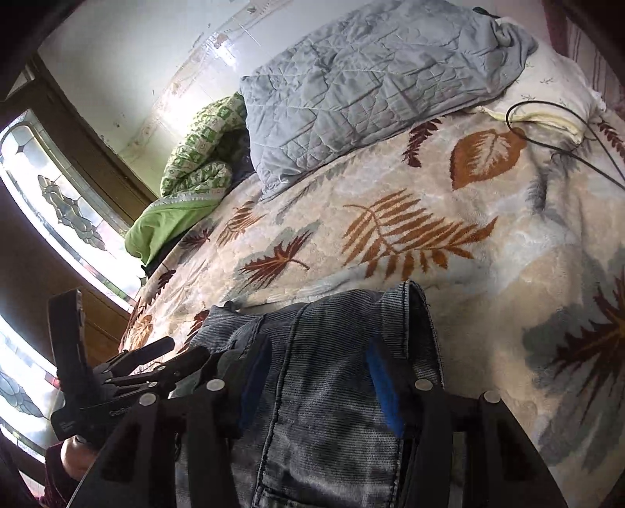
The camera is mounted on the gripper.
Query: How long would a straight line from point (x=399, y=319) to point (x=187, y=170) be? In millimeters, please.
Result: 705 mm.
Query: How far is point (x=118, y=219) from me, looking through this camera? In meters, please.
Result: 0.860 m.
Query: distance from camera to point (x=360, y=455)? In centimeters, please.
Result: 8.7 cm.
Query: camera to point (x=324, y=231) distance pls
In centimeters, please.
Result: 29.7 cm.
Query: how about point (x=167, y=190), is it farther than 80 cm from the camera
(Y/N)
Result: N.
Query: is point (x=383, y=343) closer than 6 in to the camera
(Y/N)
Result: Y.
